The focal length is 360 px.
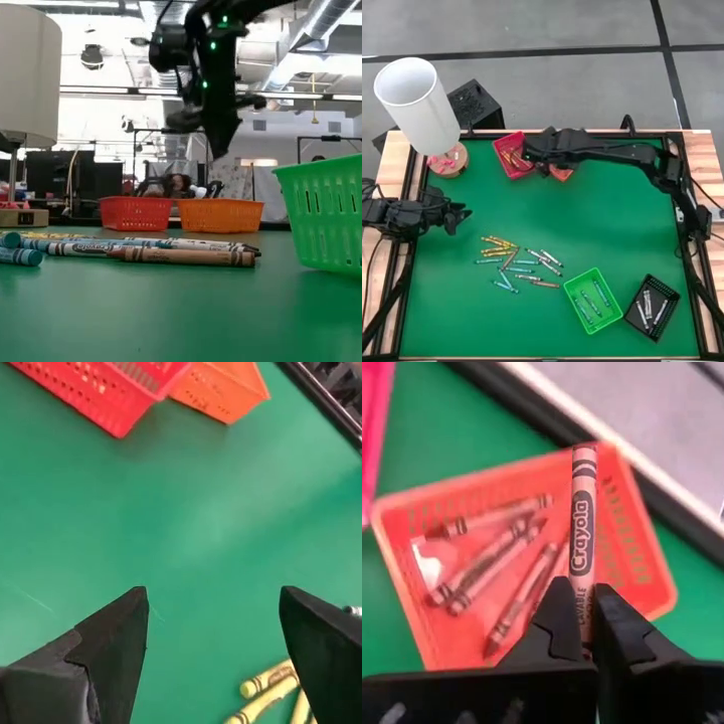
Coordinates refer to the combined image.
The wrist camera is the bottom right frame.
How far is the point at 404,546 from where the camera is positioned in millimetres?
216

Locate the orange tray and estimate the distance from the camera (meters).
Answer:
[627, 543], 0.235 meters

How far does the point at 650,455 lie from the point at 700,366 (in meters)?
0.531

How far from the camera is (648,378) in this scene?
139.0 centimetres

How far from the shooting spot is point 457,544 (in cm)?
23.5

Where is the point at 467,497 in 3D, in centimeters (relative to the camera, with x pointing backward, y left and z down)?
(-20.3, 4.3, -2.5)

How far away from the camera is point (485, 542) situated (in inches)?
9.53

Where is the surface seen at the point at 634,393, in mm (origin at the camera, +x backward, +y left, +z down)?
(-1349, -348, -569)

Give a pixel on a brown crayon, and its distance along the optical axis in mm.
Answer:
(580, 515), 116 mm

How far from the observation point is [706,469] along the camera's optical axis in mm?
1405

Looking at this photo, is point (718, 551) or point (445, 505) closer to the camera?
point (445, 505)

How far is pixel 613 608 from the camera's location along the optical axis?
86 millimetres

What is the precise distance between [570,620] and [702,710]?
4.0cm

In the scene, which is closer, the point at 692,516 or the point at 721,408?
the point at 692,516

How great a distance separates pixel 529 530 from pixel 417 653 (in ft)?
0.350

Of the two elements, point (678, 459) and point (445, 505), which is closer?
point (445, 505)

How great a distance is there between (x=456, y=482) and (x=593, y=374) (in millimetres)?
1270

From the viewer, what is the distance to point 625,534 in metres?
0.234

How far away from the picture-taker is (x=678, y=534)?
296 mm
